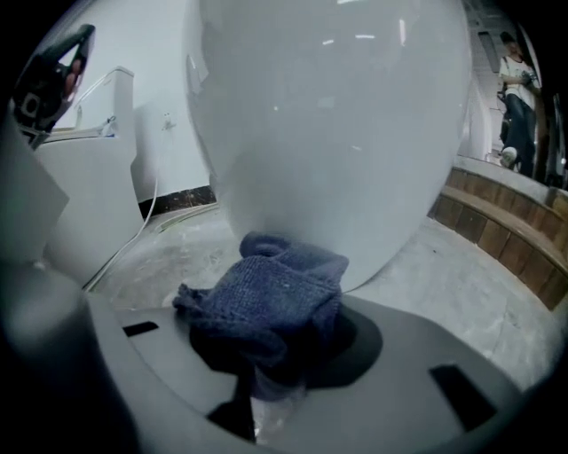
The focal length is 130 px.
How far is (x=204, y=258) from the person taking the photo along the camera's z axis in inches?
11.41

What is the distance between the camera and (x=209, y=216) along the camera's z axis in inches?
18.76

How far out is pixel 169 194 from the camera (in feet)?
1.741

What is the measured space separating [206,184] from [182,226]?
0.778 feet

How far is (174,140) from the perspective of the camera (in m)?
0.432

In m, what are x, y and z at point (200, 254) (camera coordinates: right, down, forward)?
(-0.227, 0.079, 0.301)

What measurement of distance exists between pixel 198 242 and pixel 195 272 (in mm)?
121

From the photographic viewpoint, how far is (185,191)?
547mm

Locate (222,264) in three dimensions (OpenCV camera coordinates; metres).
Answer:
(-0.148, 0.090, 0.272)

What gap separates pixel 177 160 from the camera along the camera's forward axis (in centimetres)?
47.3

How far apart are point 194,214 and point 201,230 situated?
0.174 m

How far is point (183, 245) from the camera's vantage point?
0.336 meters

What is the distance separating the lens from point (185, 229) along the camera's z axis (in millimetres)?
412

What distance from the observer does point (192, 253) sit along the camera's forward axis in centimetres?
30.7

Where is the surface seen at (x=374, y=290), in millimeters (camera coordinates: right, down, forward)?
(138, 107, 180)
